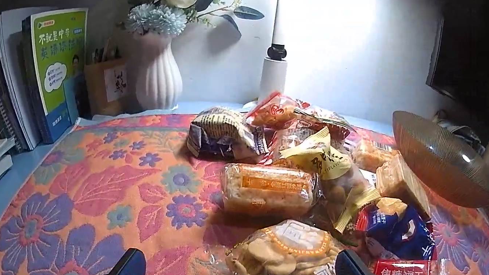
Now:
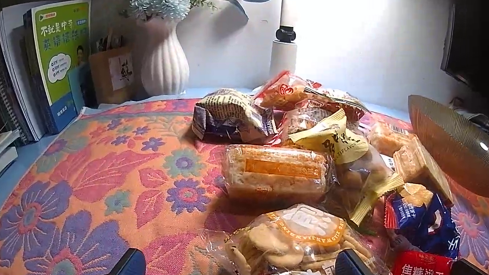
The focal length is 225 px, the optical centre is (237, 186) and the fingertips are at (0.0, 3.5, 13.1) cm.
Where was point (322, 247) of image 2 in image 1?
[312, 256]
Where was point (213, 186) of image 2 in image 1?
[209, 202]
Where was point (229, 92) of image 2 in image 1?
[223, 112]
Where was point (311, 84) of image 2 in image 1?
[300, 104]
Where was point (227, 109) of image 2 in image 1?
[221, 128]
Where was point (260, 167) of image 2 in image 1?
[255, 183]
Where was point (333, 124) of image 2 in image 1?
[319, 142]
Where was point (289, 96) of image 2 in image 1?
[280, 116]
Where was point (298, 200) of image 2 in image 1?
[288, 215]
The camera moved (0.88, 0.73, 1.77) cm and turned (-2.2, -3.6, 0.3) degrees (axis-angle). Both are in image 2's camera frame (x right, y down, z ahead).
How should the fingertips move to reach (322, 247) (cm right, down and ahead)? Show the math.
In image 1: (312, 256)
Lens distortion: small
With the camera's turn undone = (312, 256) rotated by (2.2, 3.6, -0.3) degrees = (327, 248)
Disparity in x = 327 - 322 = 5 px, too small to triangulate
Depth: about 11.8 cm
Right of the camera: about 4.8 cm
Down from the camera: about 3.5 cm
From the fingertips = (right, down, depth) - fingertips = (4.8, 3.5, 11.8) - (0.0, 3.5, 13.1) = (4.8, 0.0, -1.3) cm
Is that point where the fingertips would close? maybe
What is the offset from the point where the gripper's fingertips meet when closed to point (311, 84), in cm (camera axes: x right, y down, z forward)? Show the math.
In image 1: (300, 104)
Lens distortion: too large to triangulate
Depth: about 25.9 cm
Right of the camera: about 9.6 cm
Down from the camera: about -13.3 cm
From the fingertips = (right, down, depth) - fingertips = (9.6, -13.3, 25.9) - (0.0, 3.5, 13.1) = (9.6, -16.8, 12.8) cm
Is that point where the fingertips would close? no
